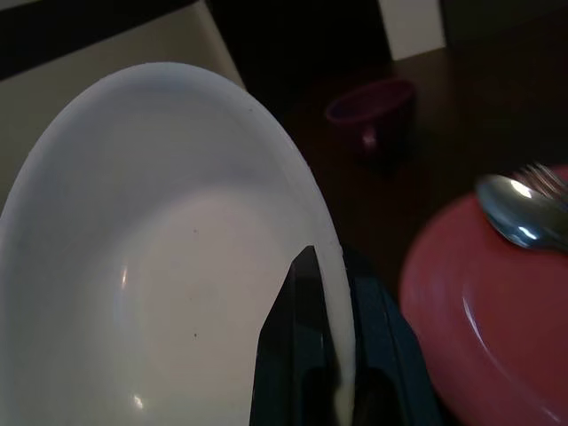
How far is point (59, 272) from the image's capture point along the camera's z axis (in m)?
0.139

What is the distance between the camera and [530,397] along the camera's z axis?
165mm

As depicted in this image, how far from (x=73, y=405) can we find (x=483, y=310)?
206mm

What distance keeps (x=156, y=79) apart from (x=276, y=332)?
0.073 metres

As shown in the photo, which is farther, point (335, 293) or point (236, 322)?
point (236, 322)

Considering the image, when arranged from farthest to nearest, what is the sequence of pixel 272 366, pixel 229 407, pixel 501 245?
1. pixel 501 245
2. pixel 229 407
3. pixel 272 366

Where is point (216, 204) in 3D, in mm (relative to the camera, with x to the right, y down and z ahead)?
(-24, -1, 131)

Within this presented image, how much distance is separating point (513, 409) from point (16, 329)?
0.207 meters

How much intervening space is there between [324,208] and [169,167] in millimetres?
80

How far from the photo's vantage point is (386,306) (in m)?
0.072

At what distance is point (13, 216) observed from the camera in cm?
12.7

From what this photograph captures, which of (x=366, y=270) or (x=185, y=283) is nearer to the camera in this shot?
(x=366, y=270)

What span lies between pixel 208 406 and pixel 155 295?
4.5 cm

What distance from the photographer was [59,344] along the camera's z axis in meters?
0.137

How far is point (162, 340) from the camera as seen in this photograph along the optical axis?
0.448ft

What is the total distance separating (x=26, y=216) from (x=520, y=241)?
26.1 cm

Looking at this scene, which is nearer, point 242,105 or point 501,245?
point 242,105

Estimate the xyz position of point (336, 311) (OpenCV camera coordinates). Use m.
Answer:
(0.010, 0.020, 0.069)

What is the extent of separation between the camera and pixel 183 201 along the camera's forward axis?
0.451 ft

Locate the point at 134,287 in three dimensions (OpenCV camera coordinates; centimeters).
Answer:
(-6.0, 3.2, 14.5)

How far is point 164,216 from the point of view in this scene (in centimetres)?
14.1

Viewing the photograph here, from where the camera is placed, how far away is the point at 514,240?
23.0cm

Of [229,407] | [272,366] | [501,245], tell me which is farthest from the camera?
[501,245]
